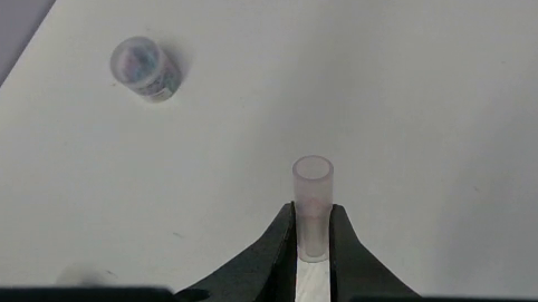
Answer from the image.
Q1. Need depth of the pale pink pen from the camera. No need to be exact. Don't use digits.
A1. Five inches.

